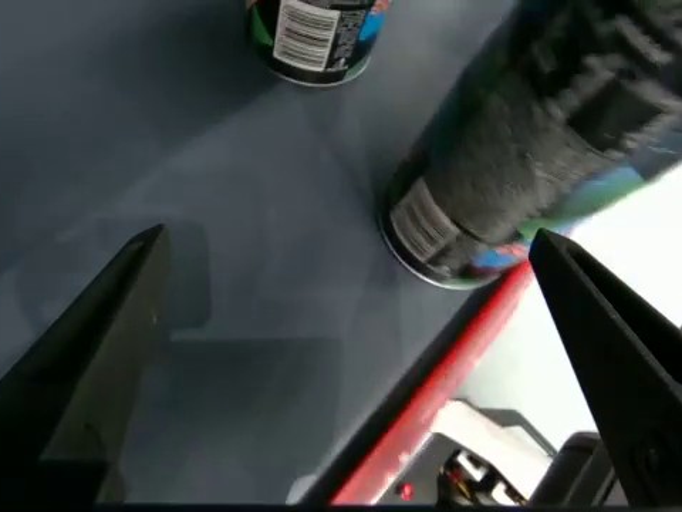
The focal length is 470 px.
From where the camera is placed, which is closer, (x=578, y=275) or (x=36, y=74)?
(x=578, y=275)

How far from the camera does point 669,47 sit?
0.306ft

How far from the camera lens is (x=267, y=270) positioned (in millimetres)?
189

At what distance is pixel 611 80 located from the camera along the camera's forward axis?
0.339ft

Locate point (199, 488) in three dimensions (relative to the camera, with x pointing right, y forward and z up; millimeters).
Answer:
(-48, 153, -79)

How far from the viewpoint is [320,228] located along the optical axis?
0.660ft

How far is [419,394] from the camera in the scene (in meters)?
0.185

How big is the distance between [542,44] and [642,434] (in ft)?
0.285

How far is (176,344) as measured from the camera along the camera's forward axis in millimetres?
171

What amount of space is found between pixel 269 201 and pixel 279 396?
0.081 meters

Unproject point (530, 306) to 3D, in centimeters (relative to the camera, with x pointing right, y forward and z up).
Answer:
(8.9, 22.5, -2.4)

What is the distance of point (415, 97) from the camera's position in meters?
0.240

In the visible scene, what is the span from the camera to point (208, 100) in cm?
21.2

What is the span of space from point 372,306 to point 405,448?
5.6cm

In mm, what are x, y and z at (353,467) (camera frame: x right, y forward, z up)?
(4, 170, -78)

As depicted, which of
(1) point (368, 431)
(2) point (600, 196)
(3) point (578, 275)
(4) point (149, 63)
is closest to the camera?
(3) point (578, 275)

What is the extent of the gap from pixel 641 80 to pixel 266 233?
0.446 feet

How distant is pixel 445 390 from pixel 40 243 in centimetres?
16.9

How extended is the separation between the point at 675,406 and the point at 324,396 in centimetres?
11.8

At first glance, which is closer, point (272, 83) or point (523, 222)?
point (523, 222)

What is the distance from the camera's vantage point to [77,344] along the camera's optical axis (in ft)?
0.269

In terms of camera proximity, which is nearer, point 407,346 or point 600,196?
point 600,196

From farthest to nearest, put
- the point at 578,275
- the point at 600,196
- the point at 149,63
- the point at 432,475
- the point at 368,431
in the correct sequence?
the point at 432,475 → the point at 149,63 → the point at 368,431 → the point at 600,196 → the point at 578,275
